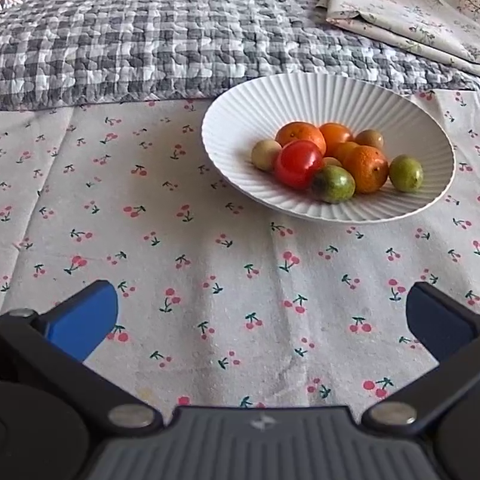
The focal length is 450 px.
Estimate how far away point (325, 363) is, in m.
0.247
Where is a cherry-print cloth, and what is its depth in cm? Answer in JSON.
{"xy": [88, 232], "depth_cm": 32.0}
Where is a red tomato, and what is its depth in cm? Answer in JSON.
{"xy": [298, 164], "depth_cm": 32.7}
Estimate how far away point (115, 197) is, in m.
0.351
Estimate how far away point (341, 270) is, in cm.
30.6
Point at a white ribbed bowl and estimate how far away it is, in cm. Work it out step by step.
Location: (243, 113)
Edges: (202, 140), (455, 157)
Size in the image = sqrt((455 - 202)^2 + (157 - 140)^2) = 254 px
Physical size: about 21.1 cm
Depth = focal length * physical size / size in the image = 450 * 21.1 / 254 = 37.4 cm
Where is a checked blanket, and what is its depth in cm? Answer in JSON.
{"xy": [147, 35], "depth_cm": 47.4}
